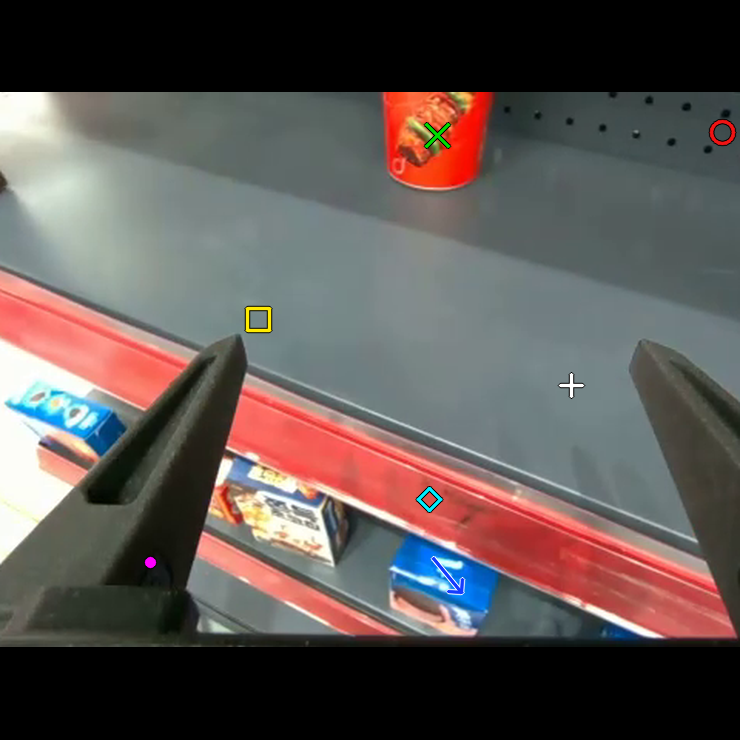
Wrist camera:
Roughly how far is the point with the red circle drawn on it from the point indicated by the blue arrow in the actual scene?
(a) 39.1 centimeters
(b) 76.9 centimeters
a

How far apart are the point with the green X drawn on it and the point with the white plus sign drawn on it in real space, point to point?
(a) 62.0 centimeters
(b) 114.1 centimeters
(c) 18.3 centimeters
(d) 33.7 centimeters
c

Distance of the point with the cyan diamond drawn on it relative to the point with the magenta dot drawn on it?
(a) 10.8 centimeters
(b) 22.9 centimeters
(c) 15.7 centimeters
c

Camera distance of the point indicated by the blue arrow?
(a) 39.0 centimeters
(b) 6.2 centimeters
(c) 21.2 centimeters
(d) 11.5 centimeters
a

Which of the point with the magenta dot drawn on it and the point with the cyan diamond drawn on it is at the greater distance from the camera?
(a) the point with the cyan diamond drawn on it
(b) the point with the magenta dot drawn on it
a

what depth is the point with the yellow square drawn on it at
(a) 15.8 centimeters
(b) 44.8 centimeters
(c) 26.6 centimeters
c

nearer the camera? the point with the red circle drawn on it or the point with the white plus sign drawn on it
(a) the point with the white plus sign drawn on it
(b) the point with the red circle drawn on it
a

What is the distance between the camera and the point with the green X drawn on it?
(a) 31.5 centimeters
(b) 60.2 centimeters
a

